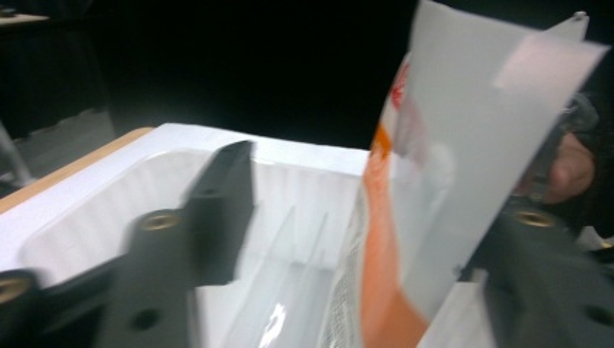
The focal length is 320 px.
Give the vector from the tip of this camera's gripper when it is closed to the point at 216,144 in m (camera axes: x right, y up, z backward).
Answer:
(-0.141, 0.040, -0.365)

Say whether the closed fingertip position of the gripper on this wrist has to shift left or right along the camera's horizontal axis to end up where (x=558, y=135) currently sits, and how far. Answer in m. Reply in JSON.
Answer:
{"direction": "right", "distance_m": 0.193}

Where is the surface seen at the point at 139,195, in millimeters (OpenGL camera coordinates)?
(-130, -16, -244)

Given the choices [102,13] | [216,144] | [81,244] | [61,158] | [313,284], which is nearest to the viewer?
[81,244]

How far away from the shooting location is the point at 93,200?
0.206 m

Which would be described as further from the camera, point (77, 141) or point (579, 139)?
point (77, 141)

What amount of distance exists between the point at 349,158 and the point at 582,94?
0.846 feet

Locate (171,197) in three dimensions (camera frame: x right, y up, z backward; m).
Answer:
(-0.116, -0.020, -0.268)

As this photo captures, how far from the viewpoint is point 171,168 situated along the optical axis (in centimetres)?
26.1

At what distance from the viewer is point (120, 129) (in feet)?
4.830

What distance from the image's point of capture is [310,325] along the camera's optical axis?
0.229 m

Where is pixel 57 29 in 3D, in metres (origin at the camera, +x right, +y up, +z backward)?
(-0.861, 0.498, -1.074)

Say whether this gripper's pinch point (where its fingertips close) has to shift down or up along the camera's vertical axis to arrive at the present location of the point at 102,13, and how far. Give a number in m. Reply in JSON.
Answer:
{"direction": "up", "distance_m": 0.626}

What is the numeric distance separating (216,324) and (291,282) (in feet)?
0.218

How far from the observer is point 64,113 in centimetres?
207.3

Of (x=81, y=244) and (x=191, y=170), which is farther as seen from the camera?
(x=191, y=170)

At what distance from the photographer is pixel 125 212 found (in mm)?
231

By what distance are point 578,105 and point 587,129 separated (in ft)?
0.081

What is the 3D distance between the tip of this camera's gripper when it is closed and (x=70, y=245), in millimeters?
181

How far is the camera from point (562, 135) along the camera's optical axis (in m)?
0.246

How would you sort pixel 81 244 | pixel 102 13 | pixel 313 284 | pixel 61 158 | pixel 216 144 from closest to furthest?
pixel 81 244
pixel 313 284
pixel 216 144
pixel 102 13
pixel 61 158

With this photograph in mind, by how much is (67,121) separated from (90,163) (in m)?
2.196

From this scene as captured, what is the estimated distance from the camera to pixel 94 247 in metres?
0.210

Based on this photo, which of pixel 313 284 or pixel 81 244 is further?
pixel 313 284

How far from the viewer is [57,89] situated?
6.570 ft

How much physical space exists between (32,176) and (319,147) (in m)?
1.795

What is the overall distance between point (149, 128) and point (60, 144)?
5.844ft
